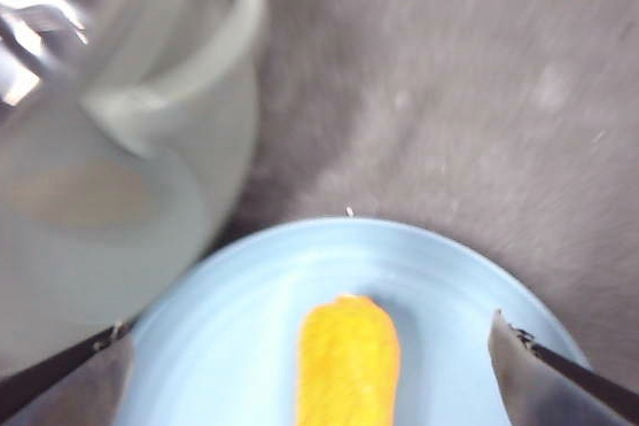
Pointing the fingers straight at the steamer at (x=113, y=193) calls for a shift of 0.068 metres left and 0.023 metres up.
The lateral shift required before the jaws line up with the corn at (x=347, y=389) is 0.012 metres right.
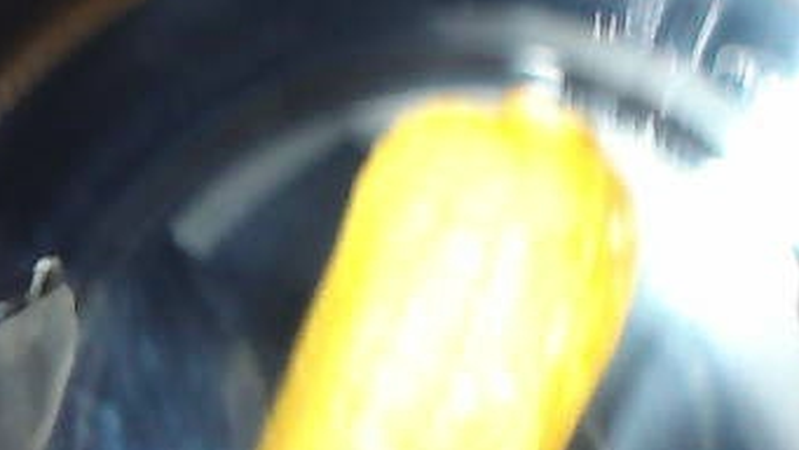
The lateral shift required before the jaws line up with the corn at (x=462, y=350) is 0.002 metres right.
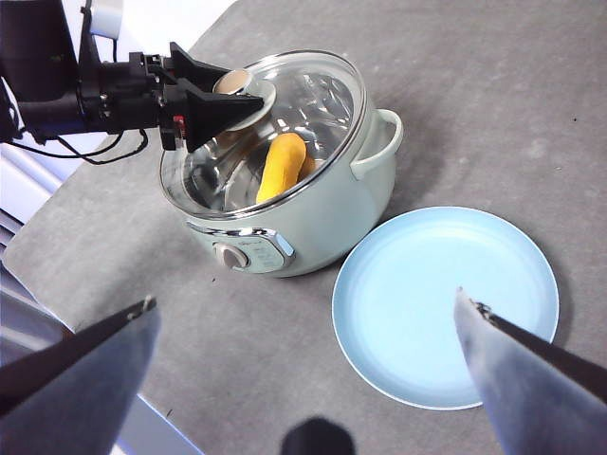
The lateral shift required before the jaws line up with the plate at (x=446, y=303) is 0.129 metres right.
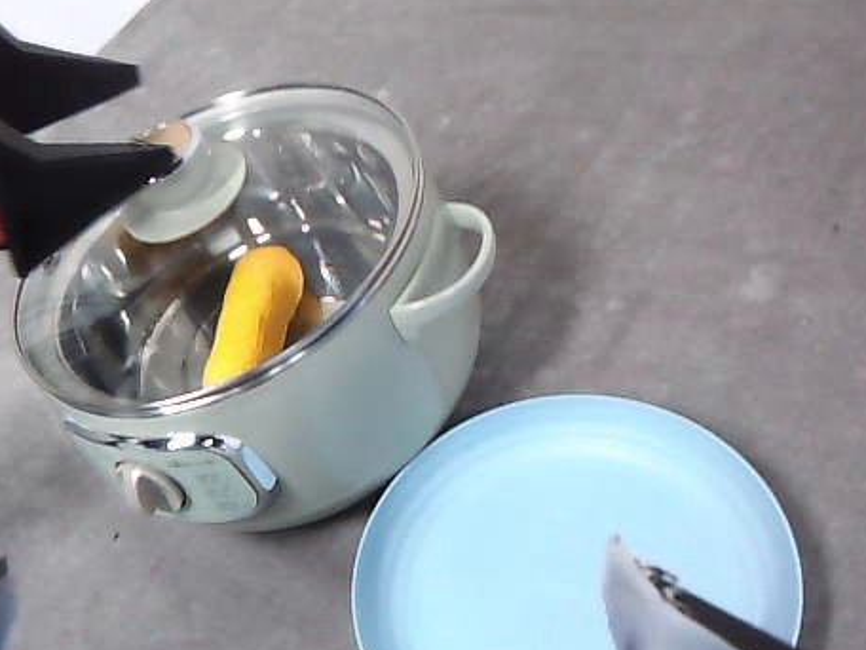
The lateral shift required before the jaws line up with the plate at (x=578, y=590) is 0.125 metres right.
